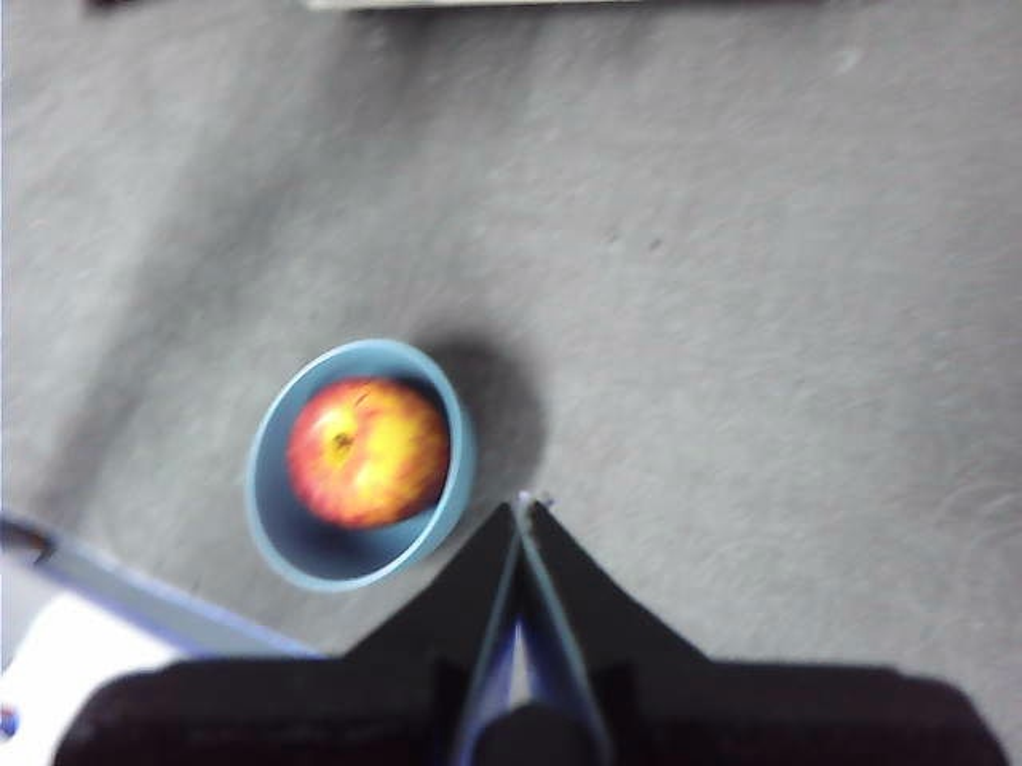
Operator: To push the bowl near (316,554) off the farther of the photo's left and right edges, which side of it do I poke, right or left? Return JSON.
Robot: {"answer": "left"}
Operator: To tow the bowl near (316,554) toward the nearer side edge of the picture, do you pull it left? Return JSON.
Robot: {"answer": "yes"}
